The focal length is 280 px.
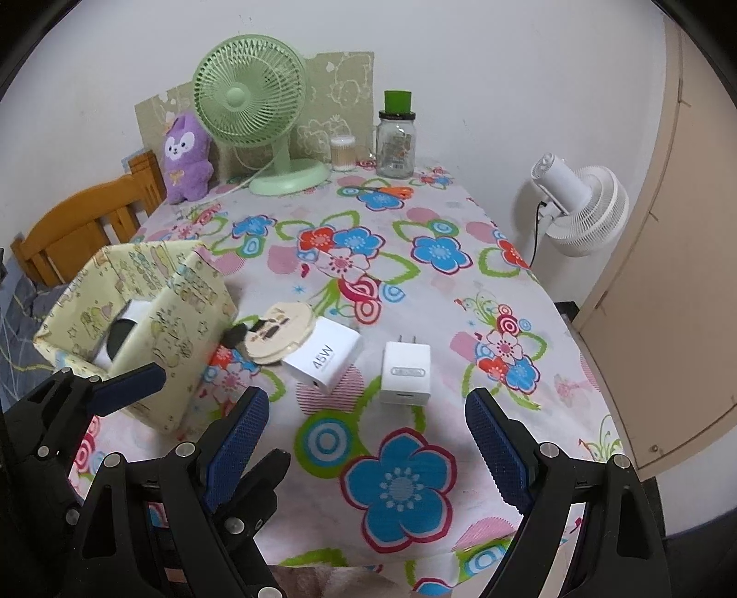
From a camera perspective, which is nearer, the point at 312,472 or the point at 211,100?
the point at 312,472

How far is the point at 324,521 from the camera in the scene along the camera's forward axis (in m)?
0.16

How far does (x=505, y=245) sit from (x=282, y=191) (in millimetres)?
404

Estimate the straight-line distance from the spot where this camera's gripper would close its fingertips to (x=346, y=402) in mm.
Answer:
103

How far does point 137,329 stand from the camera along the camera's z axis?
0.497 ft

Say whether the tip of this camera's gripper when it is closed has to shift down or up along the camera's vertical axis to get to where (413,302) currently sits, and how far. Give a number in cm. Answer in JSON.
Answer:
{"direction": "up", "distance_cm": 5.0}

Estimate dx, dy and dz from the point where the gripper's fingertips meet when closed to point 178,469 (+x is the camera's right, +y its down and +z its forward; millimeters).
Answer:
(-55, 8, -70)

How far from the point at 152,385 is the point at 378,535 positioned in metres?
0.18

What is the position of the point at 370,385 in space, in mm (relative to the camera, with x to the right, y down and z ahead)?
(4, 59, 234)

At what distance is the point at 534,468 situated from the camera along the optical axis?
0.202 ft

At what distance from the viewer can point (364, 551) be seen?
144mm

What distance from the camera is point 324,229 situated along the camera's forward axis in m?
0.40

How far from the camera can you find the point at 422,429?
0.21m

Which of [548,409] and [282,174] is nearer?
[548,409]

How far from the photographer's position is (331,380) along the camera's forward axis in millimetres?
214

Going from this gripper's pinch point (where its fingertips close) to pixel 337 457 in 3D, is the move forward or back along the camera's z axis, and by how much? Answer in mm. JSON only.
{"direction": "forward", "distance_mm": 64}

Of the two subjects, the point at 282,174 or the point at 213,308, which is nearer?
the point at 213,308

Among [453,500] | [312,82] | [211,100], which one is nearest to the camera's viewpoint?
[453,500]

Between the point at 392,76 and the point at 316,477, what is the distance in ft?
2.35

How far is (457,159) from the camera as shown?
63.1 centimetres

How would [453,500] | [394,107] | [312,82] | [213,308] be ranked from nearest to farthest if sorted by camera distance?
[453,500] < [213,308] < [394,107] < [312,82]

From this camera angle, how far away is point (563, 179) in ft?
1.63

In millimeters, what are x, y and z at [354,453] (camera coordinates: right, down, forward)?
(-9, 104, 195)

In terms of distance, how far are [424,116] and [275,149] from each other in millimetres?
355

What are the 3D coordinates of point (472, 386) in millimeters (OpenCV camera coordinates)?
(91, 61, 225)

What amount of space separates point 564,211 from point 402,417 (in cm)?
69.1

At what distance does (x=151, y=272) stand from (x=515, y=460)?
34.7cm
